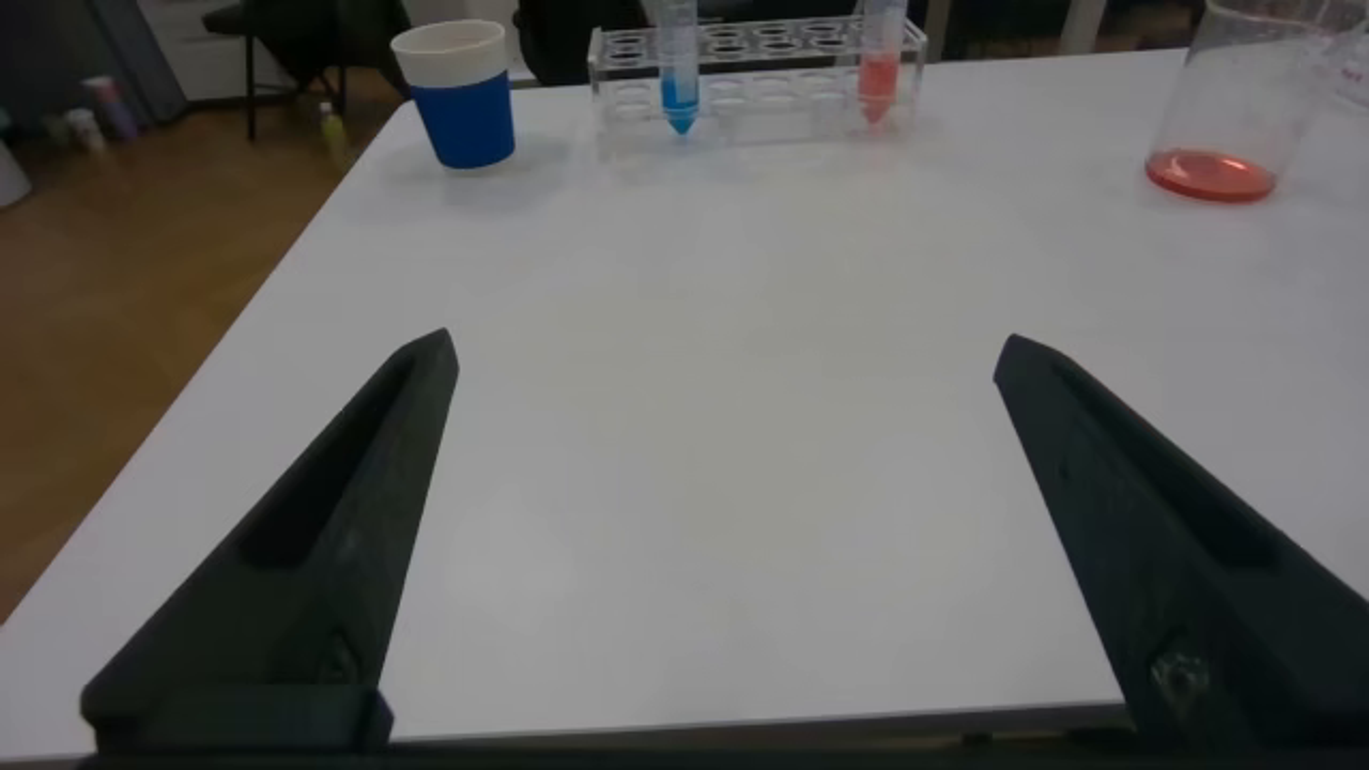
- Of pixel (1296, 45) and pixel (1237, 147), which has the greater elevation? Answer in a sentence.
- It's pixel (1296, 45).
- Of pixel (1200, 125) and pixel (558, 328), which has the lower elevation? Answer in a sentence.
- Pixel (558, 328) is lower.
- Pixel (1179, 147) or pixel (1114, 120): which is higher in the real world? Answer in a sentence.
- Pixel (1179, 147) is higher.
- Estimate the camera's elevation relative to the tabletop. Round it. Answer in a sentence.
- It's 0.22 meters up.
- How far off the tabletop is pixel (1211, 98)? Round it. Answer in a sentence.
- It's 0.06 meters up.
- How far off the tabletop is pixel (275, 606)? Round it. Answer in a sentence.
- It's 0.16 meters up.
